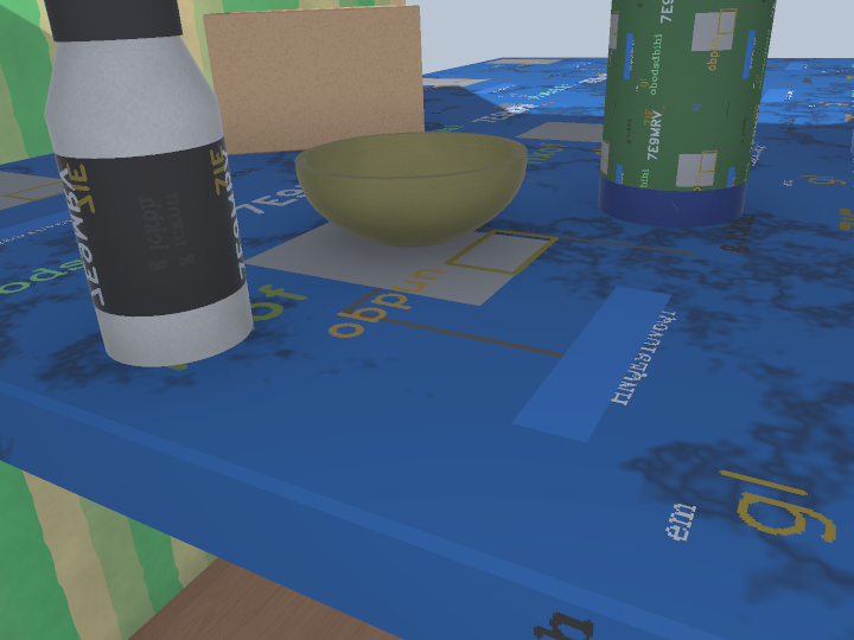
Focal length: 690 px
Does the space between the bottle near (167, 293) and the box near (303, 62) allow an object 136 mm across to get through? yes
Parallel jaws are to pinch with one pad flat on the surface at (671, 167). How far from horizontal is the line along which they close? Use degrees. 0 deg
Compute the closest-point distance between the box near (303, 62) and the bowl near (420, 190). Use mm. 151 mm
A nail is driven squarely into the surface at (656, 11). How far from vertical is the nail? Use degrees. 90 deg
